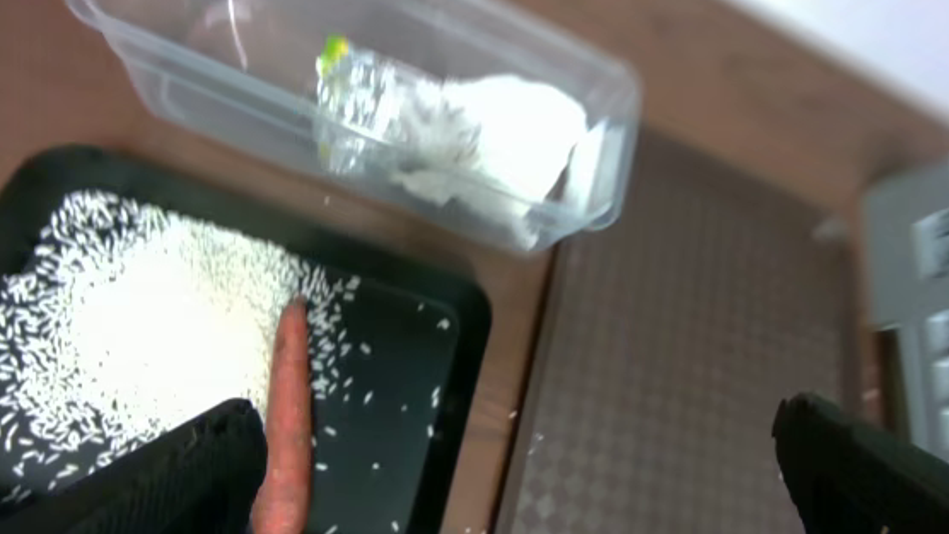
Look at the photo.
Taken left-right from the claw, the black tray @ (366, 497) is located 9 cm to the left.
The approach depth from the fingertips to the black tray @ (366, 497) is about 15 cm.
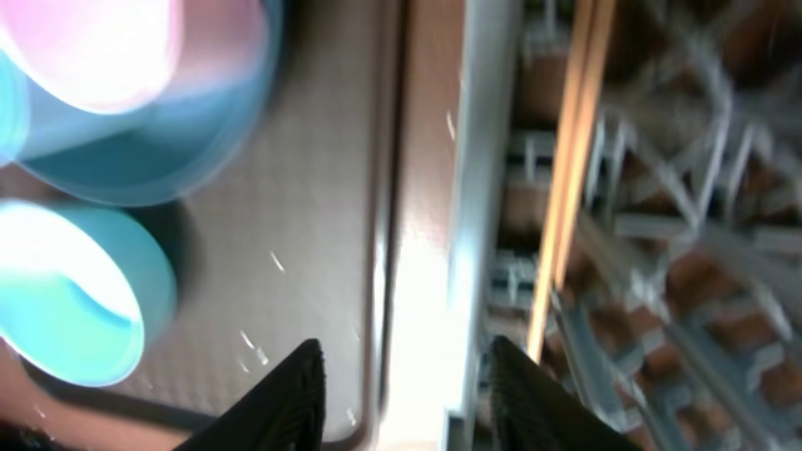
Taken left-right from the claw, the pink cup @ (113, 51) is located 10 cm to the left.
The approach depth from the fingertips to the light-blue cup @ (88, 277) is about 18 cm.
